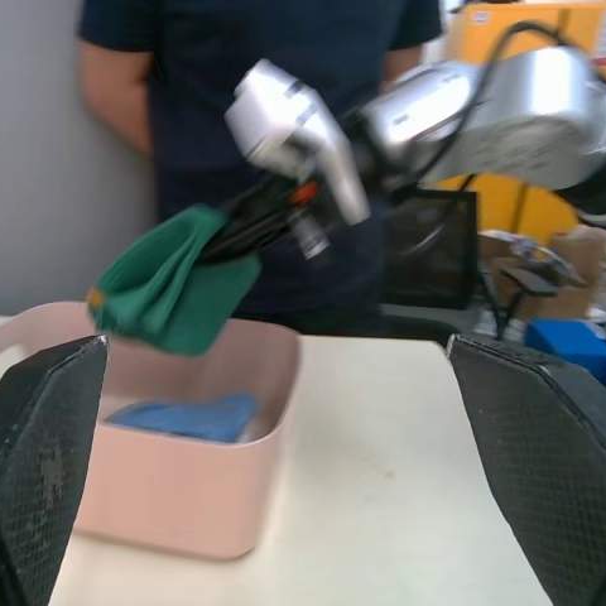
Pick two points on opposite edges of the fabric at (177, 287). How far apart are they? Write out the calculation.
Actual span ≈ 8.3 cm
Opposite edges: (134, 244), (220, 330)
Apparent span = √((220 − 134)² + (330 − 244)²) = 122 px
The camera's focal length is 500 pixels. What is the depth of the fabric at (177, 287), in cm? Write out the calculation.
Depth = focal length × actual span ÷ apparent span = 500 × 8.3 ÷ 122 = 34.0 cm
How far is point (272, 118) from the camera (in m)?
0.253
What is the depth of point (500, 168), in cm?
29.9
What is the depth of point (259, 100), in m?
0.258
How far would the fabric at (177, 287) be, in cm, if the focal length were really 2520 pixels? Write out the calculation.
Depth = focal length × actual span ÷ apparent span = 2520 × 8.3 ÷ 122 = 171.4 cm
